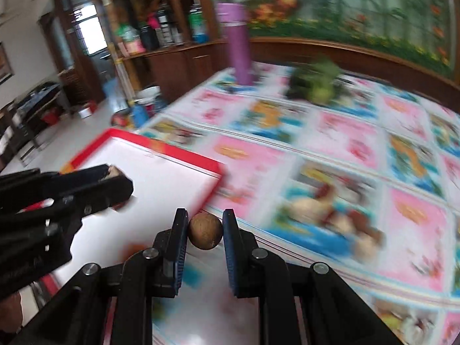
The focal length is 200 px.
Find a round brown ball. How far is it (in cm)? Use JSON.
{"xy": [206, 231], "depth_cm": 10.8}
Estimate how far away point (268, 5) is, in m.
0.949
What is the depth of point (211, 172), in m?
0.278
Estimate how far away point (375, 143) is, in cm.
25.3
